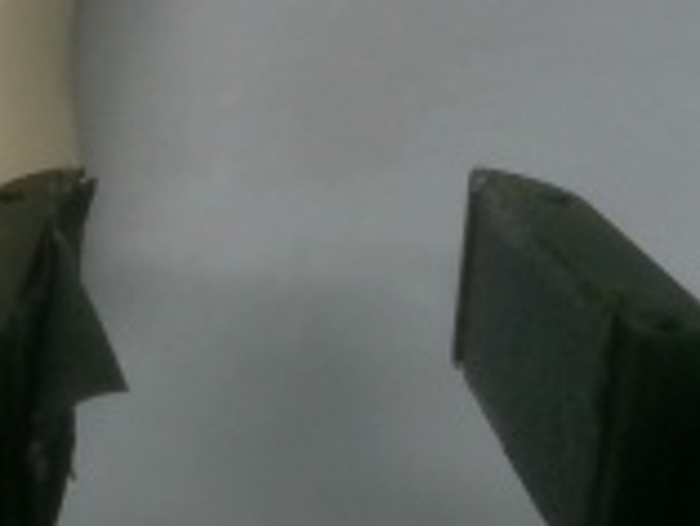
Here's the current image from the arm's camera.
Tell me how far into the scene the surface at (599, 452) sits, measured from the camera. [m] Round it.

Roughly 0.08 meters.

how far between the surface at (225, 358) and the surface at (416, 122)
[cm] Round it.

Roughly 5 centimeters in a straight line.

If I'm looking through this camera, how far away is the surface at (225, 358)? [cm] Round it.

15 centimeters.

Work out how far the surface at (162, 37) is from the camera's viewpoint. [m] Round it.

Depth: 0.14 meters.

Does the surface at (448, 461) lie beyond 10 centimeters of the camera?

Yes

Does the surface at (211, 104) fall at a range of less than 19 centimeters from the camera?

Yes

